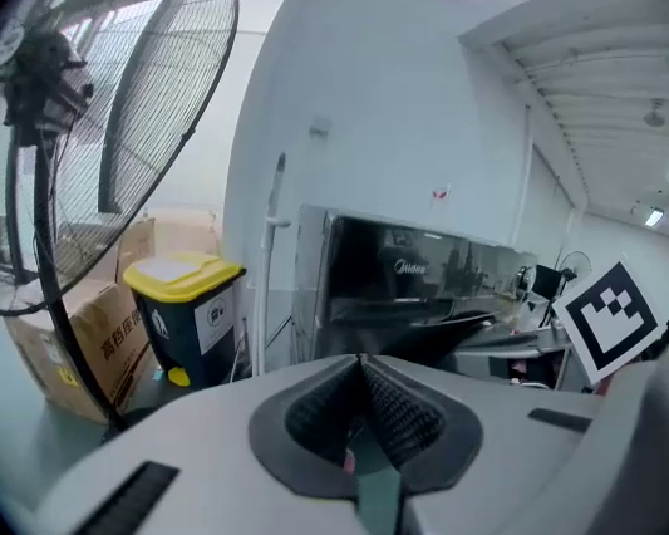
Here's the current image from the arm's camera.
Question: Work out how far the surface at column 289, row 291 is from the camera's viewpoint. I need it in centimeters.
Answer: 85.0 cm

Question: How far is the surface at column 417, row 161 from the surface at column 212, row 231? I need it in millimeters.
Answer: 1341 mm

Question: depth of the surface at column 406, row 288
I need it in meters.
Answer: 0.248 m

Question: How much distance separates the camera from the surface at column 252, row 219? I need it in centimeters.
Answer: 88.0 cm

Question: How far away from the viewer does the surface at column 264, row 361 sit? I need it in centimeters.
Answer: 51.0 cm

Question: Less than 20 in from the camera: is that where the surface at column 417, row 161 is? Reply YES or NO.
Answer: NO

